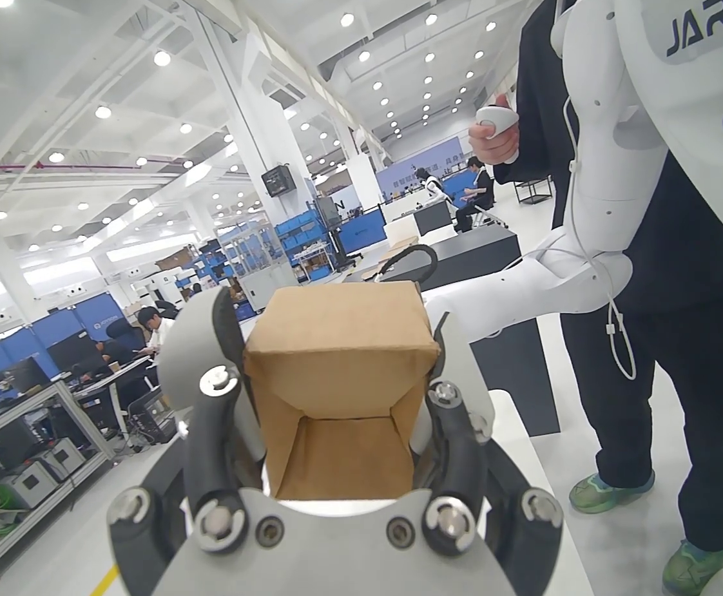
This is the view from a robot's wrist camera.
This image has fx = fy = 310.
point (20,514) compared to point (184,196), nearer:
point (20,514)
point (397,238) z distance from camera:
2.7 meters
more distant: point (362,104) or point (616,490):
point (362,104)
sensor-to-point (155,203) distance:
6.3 meters
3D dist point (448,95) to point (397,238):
6.3 meters
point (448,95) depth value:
7.2 meters
